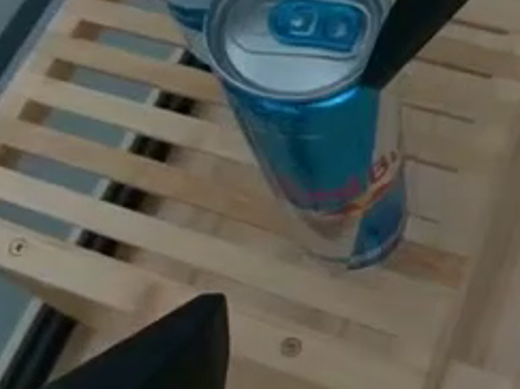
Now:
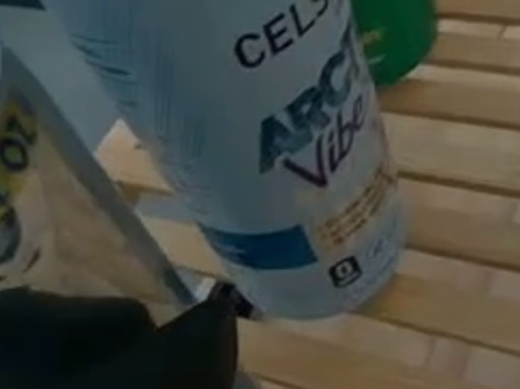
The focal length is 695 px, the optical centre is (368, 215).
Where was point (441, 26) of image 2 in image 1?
out of view
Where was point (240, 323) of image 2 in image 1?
[191, 70]
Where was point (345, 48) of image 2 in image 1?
out of view
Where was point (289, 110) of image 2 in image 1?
out of view
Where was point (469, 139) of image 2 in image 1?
out of view
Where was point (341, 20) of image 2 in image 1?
out of view
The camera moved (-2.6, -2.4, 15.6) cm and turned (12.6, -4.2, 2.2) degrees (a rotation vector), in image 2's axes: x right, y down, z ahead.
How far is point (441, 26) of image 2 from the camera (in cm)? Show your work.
Same point in image 1: out of view, so can't triangulate
Estimated depth ≈ 27.3 cm
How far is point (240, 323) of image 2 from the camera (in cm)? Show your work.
Same point in image 1: (191, 70)
Lens distortion: small
Corrected for the turn = (191, 70) rotated by (-12.6, 4.2, -2.2) degrees = (245, 232)
Shift in y = 232 - 323 = -91 px
Pixels from centre = 232 - 215 = 17 px
Depth = (focal length · move down - pixels from centre · move ahead) / shift = (695 · (-2.4) - 17 · 15.6) / (-91) = (-1668 - 265.2) / (-91) = -1933.2 / (-91) = 21.2 cm
